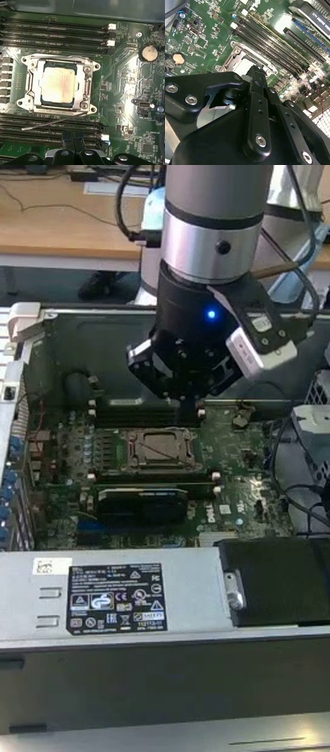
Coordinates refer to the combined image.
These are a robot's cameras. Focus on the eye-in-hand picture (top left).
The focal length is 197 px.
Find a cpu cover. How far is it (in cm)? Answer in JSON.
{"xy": [32, 85], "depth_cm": 24.9}
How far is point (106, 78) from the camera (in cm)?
25.4
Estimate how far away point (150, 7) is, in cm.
20.9
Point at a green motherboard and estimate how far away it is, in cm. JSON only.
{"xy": [125, 68], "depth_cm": 25.5}
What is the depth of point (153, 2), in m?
0.194
